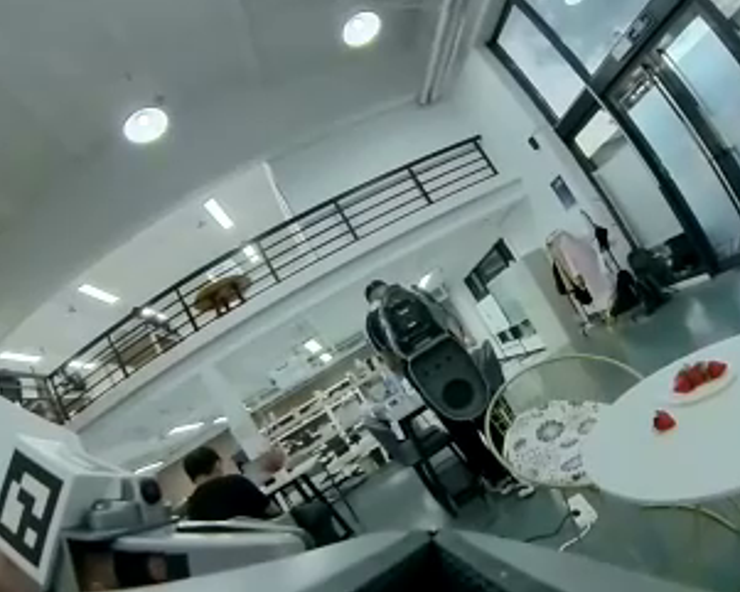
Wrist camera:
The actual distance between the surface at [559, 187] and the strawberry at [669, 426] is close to 17 ft.
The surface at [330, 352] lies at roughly 17 ft from the camera.
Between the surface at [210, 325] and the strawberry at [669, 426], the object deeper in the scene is the surface at [210, 325].
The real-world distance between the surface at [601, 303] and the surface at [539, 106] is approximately 10 ft.
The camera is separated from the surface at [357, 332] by 17 ft.
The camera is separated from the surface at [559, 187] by 16 ft.
